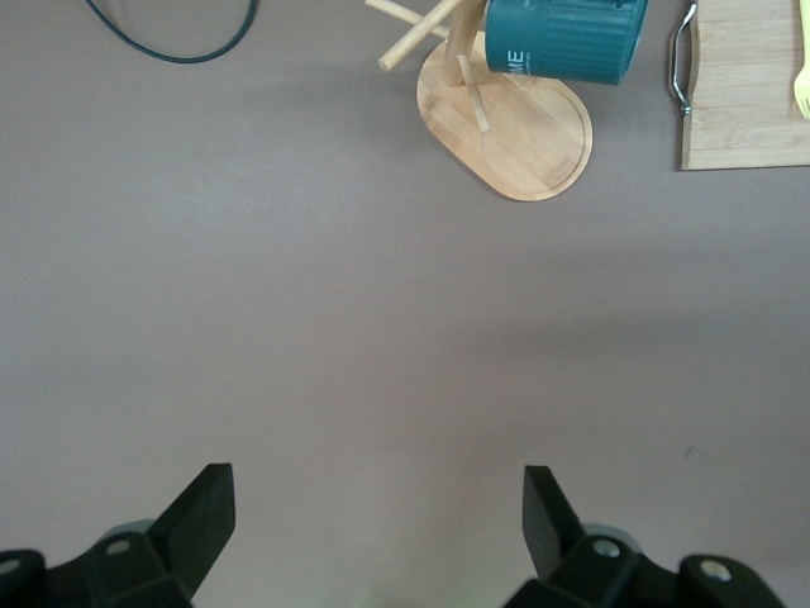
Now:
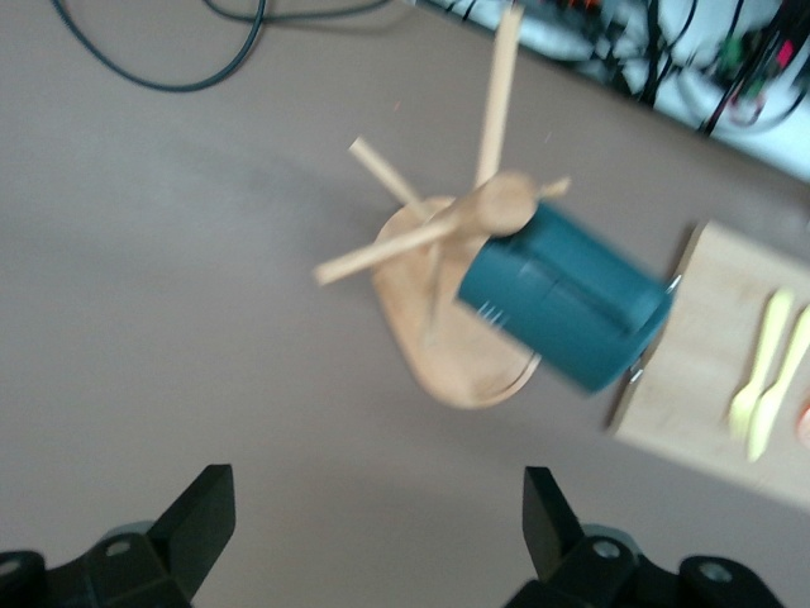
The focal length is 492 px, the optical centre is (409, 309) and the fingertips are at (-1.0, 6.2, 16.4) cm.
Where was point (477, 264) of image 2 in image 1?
[490, 21]
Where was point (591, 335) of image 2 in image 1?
[594, 25]
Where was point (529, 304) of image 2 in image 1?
[539, 30]
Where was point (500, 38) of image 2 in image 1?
out of view
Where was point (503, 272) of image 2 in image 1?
[511, 13]
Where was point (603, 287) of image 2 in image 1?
out of view
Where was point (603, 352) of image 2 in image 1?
[609, 35]
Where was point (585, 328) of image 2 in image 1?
[587, 23]
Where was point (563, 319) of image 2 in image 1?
[568, 26]
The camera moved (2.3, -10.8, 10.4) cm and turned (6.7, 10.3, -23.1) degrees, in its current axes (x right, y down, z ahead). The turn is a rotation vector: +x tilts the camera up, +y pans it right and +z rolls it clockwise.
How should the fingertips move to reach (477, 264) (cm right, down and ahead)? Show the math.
In image 1: (490, 21)
Lens distortion: small
Corrected for the turn = (490, 21) rotated by (-6.7, -10.3, 23.1) degrees = (488, 132)
Disparity in y = 132 - 264 = -132 px
Pixels from centre = 132 - 309 = -177 px
Depth = (focal length · move down - pixels from centre · move ahead) / disparity = (492 · (-10.8) - (-177) · 10.4) / (-132) = (-5313.6 - (-1840.8)) / (-132) = -3472.8 / (-132) = 26.3 cm
Right of the camera = (x - centre x) · depth / focal length = (477 - 409) · 26.3 / 492 = 3.6 cm
Down from the camera = (y - centre y) · depth / focal length = (264 - 309) · 26.3 / 492 = -2.4 cm
Offset = (right, down, depth) - fingertips = (3.6, -2.4, 26.3) - (-1.0, 6.2, 16.4) = (4.6, -8.6, 9.9) cm
Between the fingers? no
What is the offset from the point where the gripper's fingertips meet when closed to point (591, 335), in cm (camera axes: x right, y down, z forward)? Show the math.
In image 1: (594, 25)
Lens distortion: small
Corrected for the turn = (594, 25) rotated by (-6.7, -10.3, 23.1) degrees = (568, 177)
Disparity in y = 177 - 335 = -158 px
Pixels from centre = 177 - 309 = -132 px
Depth = (focal length · move down - pixels from centre · move ahead) / disparity = (492 · (-10.8) - (-132) · 10.4) / (-158) = (-5313.6 - (-1372.8)) / (-158) = -3940.8 / (-158) = 24.9 cm
Right of the camera = (x - centre x) · depth / focal length = (591 - 409) · 24.9 / 492 = 9.2 cm
Down from the camera = (y - centre y) · depth / focal length = (335 - 309) · 24.9 / 492 = 1.3 cm
Offset = (right, down, depth) - fingertips = (9.2, 1.3, 24.9) - (-1.0, 6.2, 16.4) = (10.2, -4.9, 8.5) cm
Between the fingers? no
